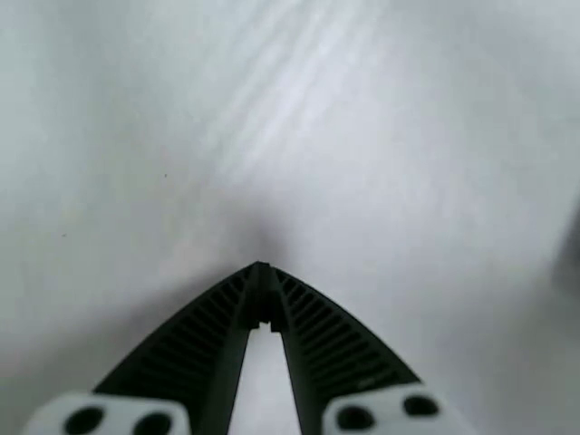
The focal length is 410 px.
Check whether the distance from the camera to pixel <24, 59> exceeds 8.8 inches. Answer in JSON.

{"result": false}

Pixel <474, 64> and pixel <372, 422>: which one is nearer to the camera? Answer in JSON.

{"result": "pixel <372, 422>"}

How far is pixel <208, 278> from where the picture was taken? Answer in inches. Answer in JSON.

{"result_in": 5.4}

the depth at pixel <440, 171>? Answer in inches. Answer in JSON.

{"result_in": 5.7}

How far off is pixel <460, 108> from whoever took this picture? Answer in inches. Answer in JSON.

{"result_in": 5.8}

